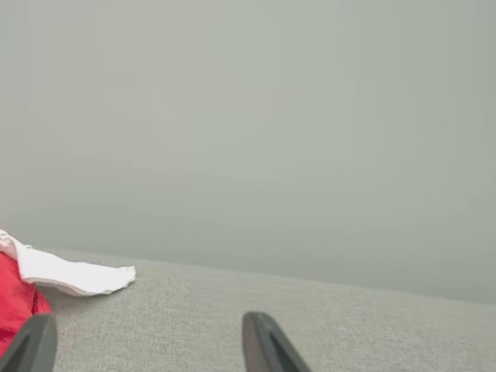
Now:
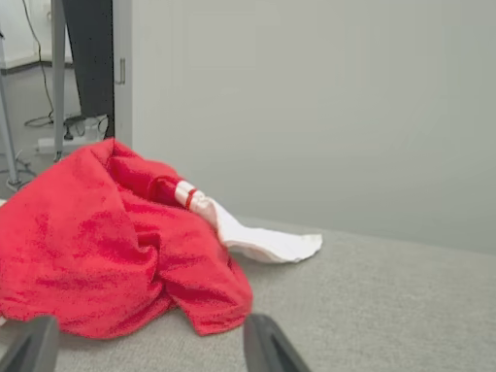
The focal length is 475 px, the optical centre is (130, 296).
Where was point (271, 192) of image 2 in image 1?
[113, 226]
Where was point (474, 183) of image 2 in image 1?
[283, 213]
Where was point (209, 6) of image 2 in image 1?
[37, 49]
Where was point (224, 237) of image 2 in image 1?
[24, 274]
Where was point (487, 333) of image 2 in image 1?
hidden
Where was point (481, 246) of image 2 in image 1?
[297, 269]
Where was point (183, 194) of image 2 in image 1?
out of view
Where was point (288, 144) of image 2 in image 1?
[124, 180]
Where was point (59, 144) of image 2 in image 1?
out of view
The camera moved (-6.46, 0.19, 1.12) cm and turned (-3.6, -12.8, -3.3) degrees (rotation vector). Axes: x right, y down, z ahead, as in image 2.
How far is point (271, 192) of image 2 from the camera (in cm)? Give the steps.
Match in image 1: (113, 226)
Lens distortion: small
Corrected for the turn = (113, 226) rotated by (3.6, 12.8, 3.3) degrees = (226, 196)
Disparity in x = 226 - 271 = -45 px
Pixels from centre = 226 - 130 = 96 px
Depth = (focal length · move right - pixels from centre · move ahead) / disparity = (475 · (-6.46) - 96 · 1.12) / (-45) = (-3068.5 - 107.52) / (-45) = -3176.02 / (-45) = 70.6 cm
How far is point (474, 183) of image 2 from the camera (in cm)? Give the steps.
Match in image 1: (283, 213)
Lens distortion: too large to triangulate
Depth by eye ≈ 58.8 cm
